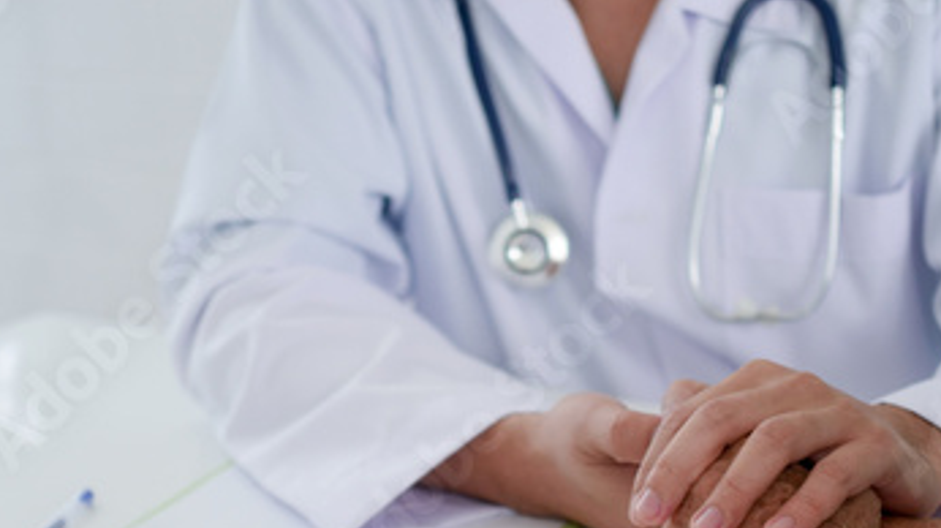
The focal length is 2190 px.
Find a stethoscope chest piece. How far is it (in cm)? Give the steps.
Location: (528, 249)
Edge pixels: (501, 224), (556, 273)
Size in pixels = √((556 - 501)² + (273 - 224)²) = 74 px
Real size ≈ 4.5 cm
Distance = focal length · real size / size in pixels = 2190 · 4.5 / 74 = 133.2 cm
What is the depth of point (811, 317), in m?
1.34
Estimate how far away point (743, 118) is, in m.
1.31
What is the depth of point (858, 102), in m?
1.30
